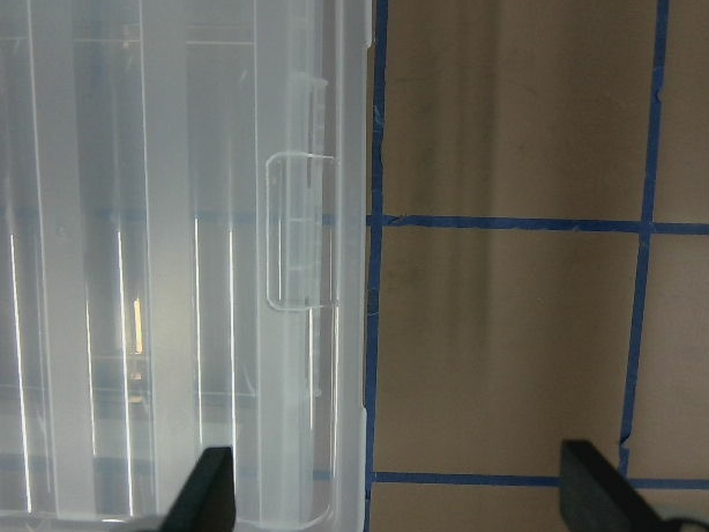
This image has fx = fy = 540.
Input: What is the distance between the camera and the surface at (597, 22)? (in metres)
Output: About 0.45 metres.
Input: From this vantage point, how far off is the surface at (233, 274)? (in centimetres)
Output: Estimated at 44 centimetres.
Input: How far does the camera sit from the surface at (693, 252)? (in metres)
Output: It's 0.47 metres away.
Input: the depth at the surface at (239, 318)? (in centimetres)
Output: It's roughly 44 centimetres from the lens.
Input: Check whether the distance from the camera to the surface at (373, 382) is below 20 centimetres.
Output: no
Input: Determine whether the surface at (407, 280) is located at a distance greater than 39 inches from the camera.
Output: no
